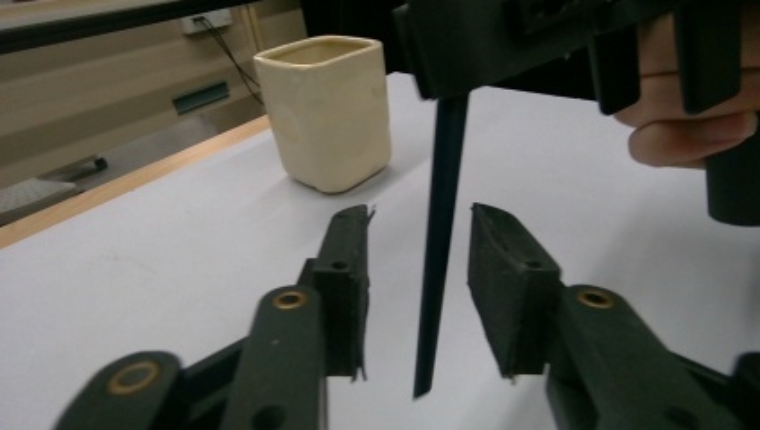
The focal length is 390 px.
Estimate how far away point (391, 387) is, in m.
0.18
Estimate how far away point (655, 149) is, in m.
0.15
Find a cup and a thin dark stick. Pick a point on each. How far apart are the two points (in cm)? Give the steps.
Cup: at (319, 72), depth ≈ 26.3 cm
Thin dark stick: at (452, 106), depth ≈ 8.9 cm
Offset across the image ≈ 9.2 cm
Depth offset = 26.3 - 8.9 = 17.4 cm
Total distance = √(offset across the image² + depth offset²) = √(9.2² + 17.4²) = 19.7 cm
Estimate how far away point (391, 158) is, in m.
0.37
